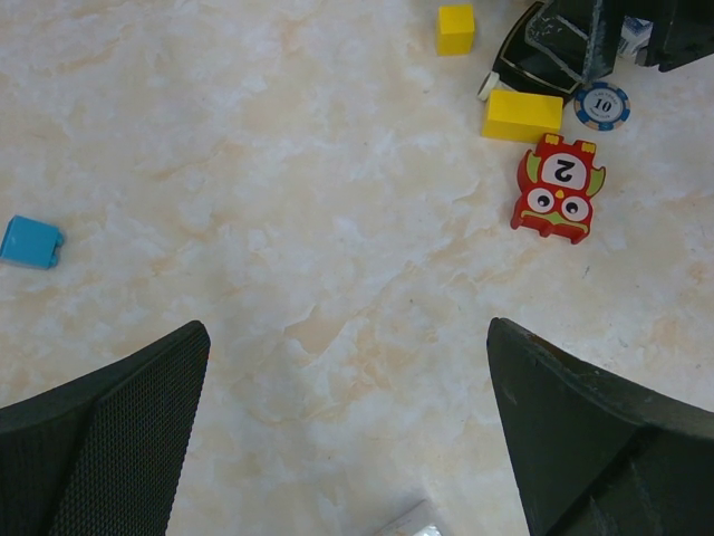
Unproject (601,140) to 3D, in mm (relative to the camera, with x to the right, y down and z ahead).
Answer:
(180, -94, 356)

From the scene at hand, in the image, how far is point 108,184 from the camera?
1.203 feet

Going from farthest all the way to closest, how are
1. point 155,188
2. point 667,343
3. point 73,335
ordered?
point 155,188, point 73,335, point 667,343

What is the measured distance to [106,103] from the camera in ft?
1.265

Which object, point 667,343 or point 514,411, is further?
point 667,343

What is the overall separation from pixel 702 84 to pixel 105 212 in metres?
0.461

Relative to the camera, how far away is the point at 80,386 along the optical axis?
0.092m

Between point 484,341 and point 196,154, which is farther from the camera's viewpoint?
point 196,154

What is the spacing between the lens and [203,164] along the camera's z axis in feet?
1.203

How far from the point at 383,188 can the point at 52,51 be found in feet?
1.016

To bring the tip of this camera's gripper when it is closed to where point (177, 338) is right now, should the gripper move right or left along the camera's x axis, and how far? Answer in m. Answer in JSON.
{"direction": "left", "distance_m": 0.044}

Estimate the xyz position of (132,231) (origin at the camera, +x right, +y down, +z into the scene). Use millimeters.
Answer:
(-168, -27, 356)

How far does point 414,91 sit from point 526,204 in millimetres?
127

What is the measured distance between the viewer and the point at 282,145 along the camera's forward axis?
1.206 ft

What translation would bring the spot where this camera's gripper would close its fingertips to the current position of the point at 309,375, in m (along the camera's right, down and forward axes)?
(-0.029, 0.053, 0.174)

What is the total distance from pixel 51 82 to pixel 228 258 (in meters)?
0.225

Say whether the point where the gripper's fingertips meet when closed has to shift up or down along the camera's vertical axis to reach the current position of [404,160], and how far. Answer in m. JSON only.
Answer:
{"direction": "up", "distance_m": 0.099}

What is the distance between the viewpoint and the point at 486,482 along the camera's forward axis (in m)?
0.301

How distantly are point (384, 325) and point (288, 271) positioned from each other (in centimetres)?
7.7

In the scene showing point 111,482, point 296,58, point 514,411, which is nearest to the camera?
point 111,482

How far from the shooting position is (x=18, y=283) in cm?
34.9

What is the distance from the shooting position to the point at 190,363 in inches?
5.15

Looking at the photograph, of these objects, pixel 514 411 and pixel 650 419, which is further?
pixel 514 411

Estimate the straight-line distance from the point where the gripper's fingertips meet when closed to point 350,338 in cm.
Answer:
18.1

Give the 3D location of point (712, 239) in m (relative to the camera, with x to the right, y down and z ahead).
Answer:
(0.244, -0.020, 0.333)

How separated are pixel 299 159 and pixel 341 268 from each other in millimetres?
92

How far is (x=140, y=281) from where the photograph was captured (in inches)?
13.59
